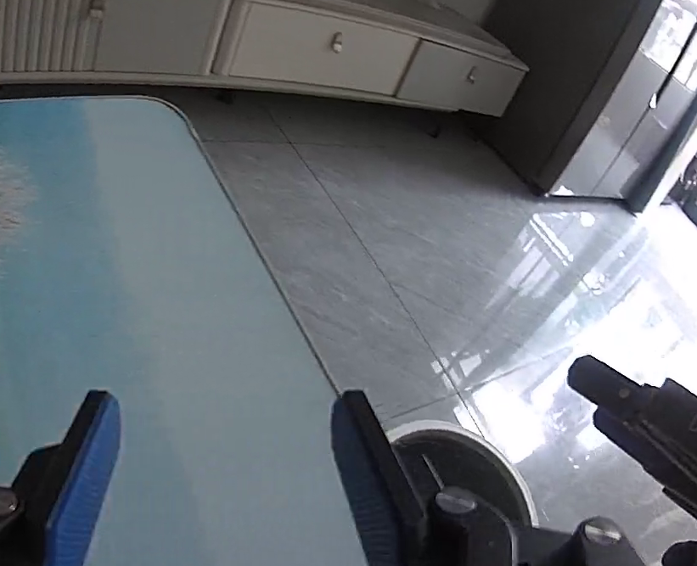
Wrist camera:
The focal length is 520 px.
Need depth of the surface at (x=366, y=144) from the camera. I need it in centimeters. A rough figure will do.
154
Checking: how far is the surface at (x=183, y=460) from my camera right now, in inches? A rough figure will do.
9
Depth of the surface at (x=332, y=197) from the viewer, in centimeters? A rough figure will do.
128
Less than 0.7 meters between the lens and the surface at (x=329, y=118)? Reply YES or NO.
NO
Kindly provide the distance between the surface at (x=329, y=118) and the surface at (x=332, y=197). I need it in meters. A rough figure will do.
0.42
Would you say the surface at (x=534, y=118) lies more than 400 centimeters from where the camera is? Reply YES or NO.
NO
